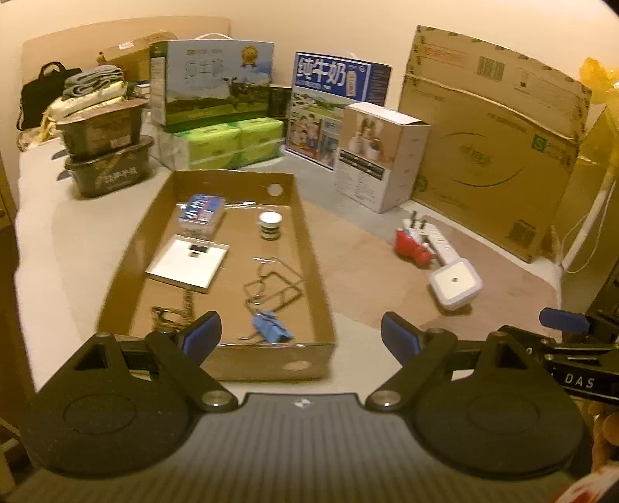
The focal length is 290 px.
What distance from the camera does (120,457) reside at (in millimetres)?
35

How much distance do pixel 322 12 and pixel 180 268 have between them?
4.670ft

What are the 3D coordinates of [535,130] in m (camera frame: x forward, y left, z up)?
(0.369, -0.431, 0.210)

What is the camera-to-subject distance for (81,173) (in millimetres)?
428

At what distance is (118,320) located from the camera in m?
0.242

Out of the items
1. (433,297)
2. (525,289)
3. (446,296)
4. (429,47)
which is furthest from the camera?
(429,47)

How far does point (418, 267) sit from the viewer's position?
0.425 meters

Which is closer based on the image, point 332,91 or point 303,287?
point 303,287

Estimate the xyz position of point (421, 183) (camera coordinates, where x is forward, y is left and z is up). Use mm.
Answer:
(592, -264, 135)

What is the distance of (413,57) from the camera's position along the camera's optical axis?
482mm

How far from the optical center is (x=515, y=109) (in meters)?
0.382

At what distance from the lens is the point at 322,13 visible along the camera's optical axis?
3.584 feet

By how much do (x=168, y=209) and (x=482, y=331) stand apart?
50.7 cm

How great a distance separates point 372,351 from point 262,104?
0.612 meters

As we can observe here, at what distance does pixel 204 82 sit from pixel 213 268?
41.1cm

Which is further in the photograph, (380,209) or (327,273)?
(380,209)

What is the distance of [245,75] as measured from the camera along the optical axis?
22.43 inches

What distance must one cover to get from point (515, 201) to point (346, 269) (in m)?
0.385

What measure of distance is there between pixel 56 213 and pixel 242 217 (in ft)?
1.298

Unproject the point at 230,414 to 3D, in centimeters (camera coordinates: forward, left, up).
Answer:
(5.4, 1.6, -3.7)

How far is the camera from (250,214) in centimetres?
47.9

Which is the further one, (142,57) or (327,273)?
(142,57)

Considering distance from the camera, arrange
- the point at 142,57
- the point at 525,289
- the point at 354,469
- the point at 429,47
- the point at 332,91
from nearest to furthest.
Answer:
the point at 354,469
the point at 525,289
the point at 429,47
the point at 332,91
the point at 142,57
